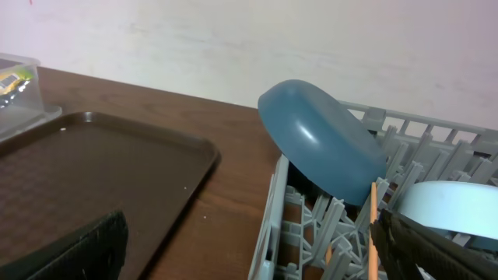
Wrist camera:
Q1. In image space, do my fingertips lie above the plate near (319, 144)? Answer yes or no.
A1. No

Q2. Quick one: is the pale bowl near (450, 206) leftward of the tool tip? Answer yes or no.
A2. No

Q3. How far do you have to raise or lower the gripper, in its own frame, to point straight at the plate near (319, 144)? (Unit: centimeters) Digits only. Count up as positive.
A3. -4.5

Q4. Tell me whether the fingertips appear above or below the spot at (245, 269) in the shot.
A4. Above

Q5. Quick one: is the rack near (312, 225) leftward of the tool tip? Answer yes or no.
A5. No

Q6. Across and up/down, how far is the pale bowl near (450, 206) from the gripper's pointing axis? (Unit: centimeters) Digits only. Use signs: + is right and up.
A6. 18.3, -7.8

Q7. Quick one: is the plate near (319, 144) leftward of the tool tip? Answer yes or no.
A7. No

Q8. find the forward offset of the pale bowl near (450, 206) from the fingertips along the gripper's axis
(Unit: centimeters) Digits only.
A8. 10.9

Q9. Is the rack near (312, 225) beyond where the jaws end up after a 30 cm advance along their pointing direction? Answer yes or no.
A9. No

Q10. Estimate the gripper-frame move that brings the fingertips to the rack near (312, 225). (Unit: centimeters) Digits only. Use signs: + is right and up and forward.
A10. 8.1, -15.8, 16.9

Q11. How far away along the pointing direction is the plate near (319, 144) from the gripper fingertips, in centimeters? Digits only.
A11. 16.9

